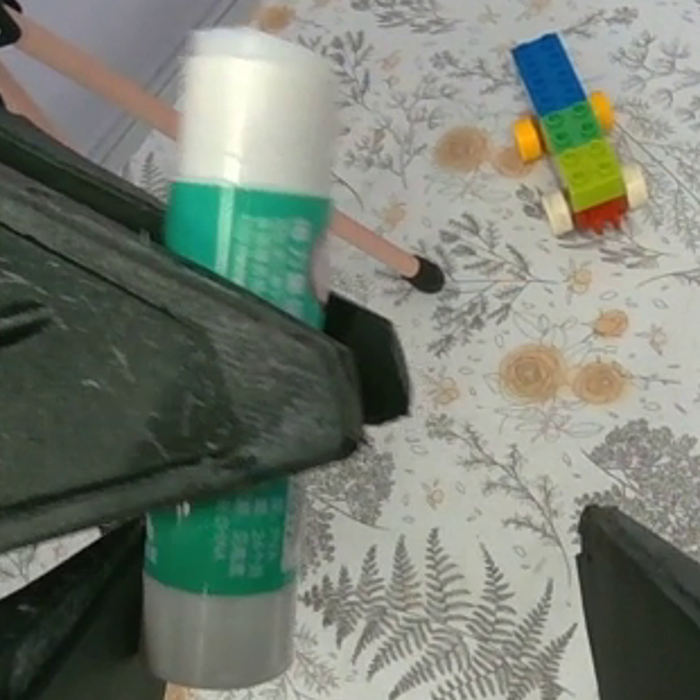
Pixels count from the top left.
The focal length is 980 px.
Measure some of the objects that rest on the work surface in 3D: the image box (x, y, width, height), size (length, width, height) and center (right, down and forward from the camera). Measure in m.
- colorful toy block car: [513, 34, 135, 201]; [0.129, 0.062, 0.049]; [0.141, -0.133, 0.626] m

